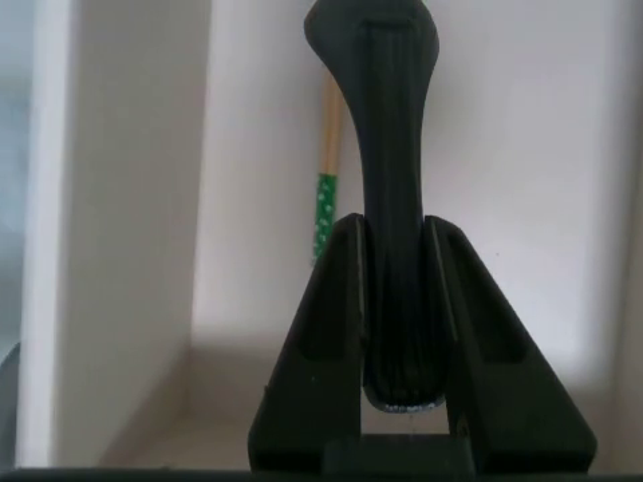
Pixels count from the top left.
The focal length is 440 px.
### Which of the surface at (141, 28) and the surface at (190, 411) is at the front, depth-wise?
surface at (141, 28)

### Which of the surface at (47, 301) and the surface at (122, 376) is at the front, depth-wise?
surface at (47, 301)

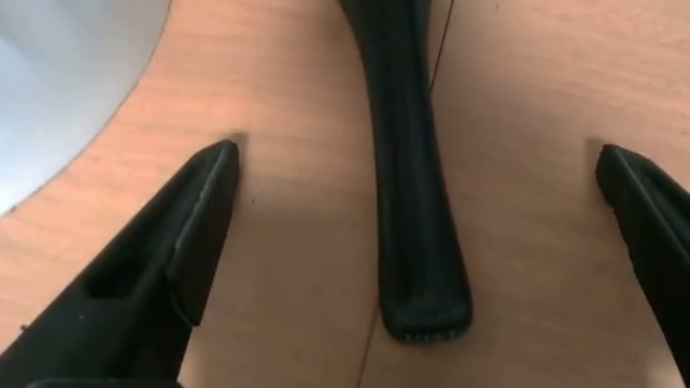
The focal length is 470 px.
### Which of the surface at (45, 208) and the surface at (557, 384) is at the front, depth-wise?
surface at (557, 384)

### Which of the surface at (156, 266) and the surface at (481, 131) is at the front, depth-wise?
surface at (156, 266)

